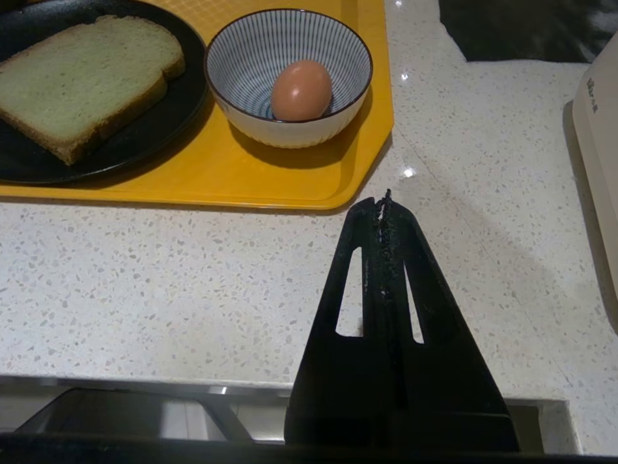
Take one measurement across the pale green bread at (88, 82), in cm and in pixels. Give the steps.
True size ≈ 13.6 cm
Edge pixels: (13, 126), (172, 34)
Size in pixels = sqrt((172 - 13)^2 + (126 - 34)^2) = 184 px
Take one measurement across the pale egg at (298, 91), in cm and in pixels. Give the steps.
True size ≈ 4.3 cm
Edge pixels: (272, 91), (331, 91)
Size in pixels = 331 - 272 = 59 px
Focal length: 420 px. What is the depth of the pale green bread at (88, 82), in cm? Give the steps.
Distance = focal length * true size / size in pixels = 420 * 13.6 / 184 = 31.0 cm
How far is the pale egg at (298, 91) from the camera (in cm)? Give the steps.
Distance = focal length * true size / size in pixels = 420 * 4.3 / 59 = 30.6 cm
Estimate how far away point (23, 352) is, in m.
0.24
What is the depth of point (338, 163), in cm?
32.2
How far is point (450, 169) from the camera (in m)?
0.33
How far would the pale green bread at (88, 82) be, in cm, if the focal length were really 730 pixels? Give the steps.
Distance = focal length * true size / size in pixels = 730 * 13.6 / 184 = 54.0 cm
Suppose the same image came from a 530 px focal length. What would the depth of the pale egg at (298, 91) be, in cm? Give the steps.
Distance = focal length * true size / size in pixels = 530 * 4.3 / 59 = 38.6 cm
